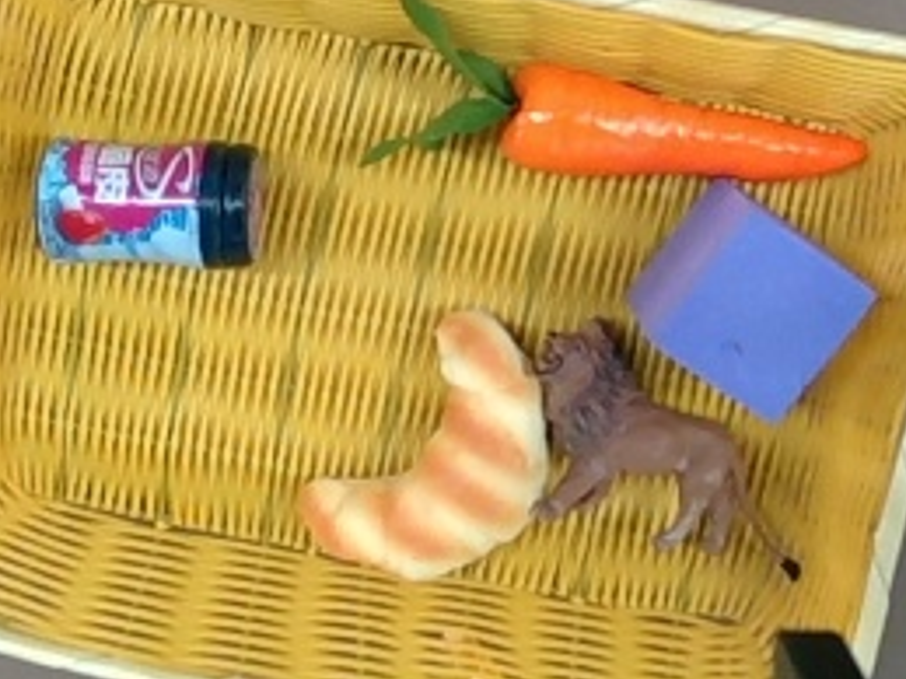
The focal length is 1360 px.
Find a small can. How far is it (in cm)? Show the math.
Position in the image: (138, 204)
Edges: (36, 201), (259, 207)
Size in the image = √((259 - 36)² + (207 - 201)²) = 223 px
Real size ≈ 8.3 cm
Depth = focal length × real size / size in the image = 1360 × 8.3 / 223 = 50.6 cm
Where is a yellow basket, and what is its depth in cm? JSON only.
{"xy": [99, 439], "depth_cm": 56.1}
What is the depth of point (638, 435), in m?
0.53
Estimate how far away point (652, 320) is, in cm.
50.6
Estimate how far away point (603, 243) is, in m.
0.55
